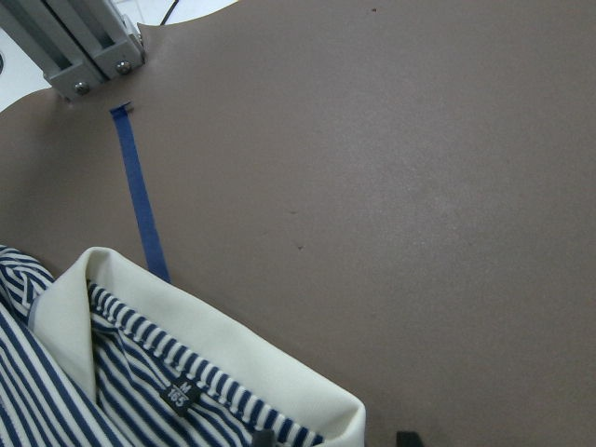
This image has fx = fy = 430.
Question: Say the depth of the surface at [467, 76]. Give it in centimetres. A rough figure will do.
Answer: About 25 centimetres.

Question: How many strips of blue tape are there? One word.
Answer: One

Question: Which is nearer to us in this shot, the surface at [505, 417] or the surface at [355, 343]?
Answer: The surface at [505, 417] is closest.

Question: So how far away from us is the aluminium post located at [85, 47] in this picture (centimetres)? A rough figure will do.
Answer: I'd estimate 28 centimetres.

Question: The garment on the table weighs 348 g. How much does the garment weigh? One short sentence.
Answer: The garment weighs 348 g.

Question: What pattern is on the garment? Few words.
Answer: Dark blue and white stripes

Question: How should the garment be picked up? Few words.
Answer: Gently pinch the fabric edge

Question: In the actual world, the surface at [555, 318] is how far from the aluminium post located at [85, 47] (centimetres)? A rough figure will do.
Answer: I get 31 centimetres.

